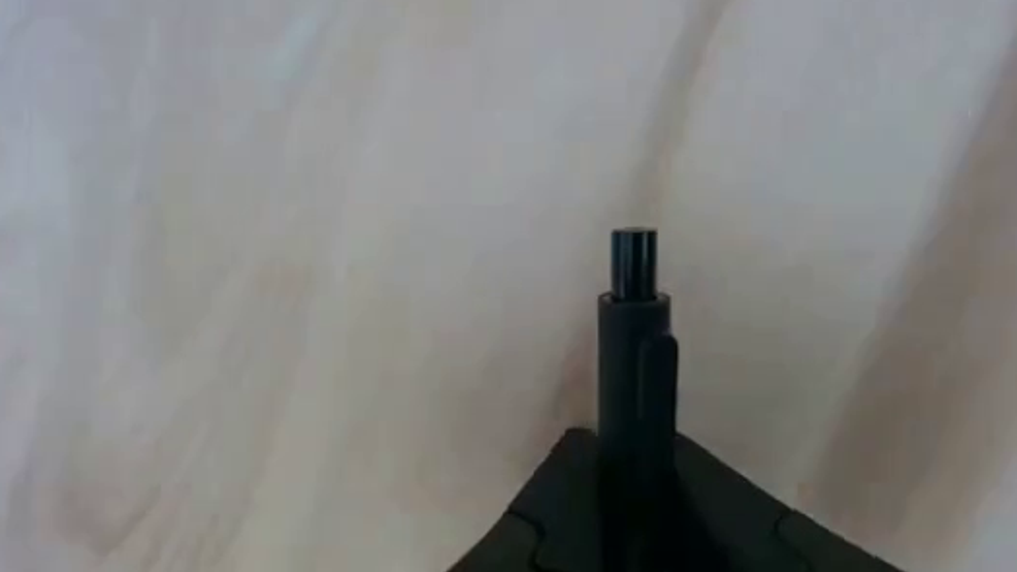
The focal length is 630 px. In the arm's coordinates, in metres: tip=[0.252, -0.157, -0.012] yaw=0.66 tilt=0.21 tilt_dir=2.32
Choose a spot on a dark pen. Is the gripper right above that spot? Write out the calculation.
Dark pen: at (631, 318)
Going straight down, the gripper lands at: (626, 441)
Offset right in the image ≈ -0.001 m
Offset up in the image ≈ 0.025 m
Image right, in the arm's axes = (cos(yaw), sin(yaw)) = (cos(0.66), sin(0.66)) = (0.790, 0.613)
Image up, in the arm's axes = (-sin(yaw), cos(yaw)) = (-0.613, 0.790)
Move = offset right * image right + offset up * image up = -0.001 * (0.790, 0.613) + 0.025 * (-0.613, 0.790) = (-0.016, 0.019) m
Goal = tip + move = (0.252, -0.157) + (-0.016, 0.019) = (0.236, -0.138) m
Length of the move = sqrt((-0.016)^2 + 0.019^2) = 0.025 m
Lined up (within 0.02 m)? 0.025 >= 0.02, so no
